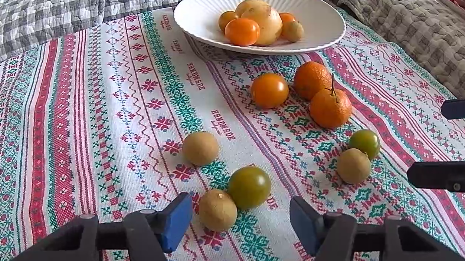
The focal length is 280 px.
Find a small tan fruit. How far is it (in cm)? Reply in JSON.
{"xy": [200, 146], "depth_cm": 20.2}
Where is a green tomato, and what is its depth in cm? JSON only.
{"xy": [249, 184], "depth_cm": 17.9}
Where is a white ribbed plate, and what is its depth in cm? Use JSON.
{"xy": [198, 12], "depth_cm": 33.5}
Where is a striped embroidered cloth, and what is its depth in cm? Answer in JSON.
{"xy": [77, 126], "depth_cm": 22.4}
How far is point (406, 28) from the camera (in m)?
0.361
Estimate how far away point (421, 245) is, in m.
0.069
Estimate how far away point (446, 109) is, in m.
0.182
